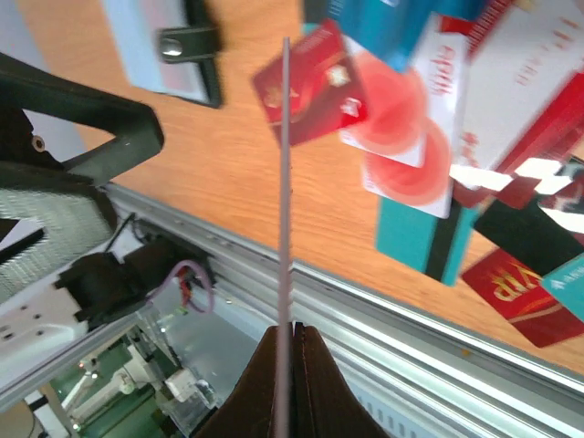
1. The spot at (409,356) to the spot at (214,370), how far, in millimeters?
556 mm
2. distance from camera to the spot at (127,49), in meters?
0.330 m
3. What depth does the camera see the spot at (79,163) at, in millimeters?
129 mm
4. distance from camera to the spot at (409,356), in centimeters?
26.8 cm
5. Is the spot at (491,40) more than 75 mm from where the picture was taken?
yes
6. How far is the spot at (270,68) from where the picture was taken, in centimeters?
22.7 cm
